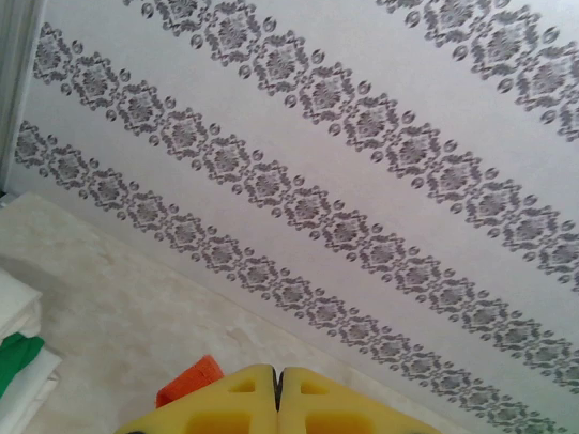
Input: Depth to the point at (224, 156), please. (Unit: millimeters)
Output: about 526 mm
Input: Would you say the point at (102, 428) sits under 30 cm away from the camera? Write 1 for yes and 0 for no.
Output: 0
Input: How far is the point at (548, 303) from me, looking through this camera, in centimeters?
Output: about 57 cm
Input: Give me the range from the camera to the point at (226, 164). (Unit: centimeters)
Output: about 53 cm
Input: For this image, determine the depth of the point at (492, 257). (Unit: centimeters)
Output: about 55 cm
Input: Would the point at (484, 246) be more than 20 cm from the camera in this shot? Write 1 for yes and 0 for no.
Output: 1
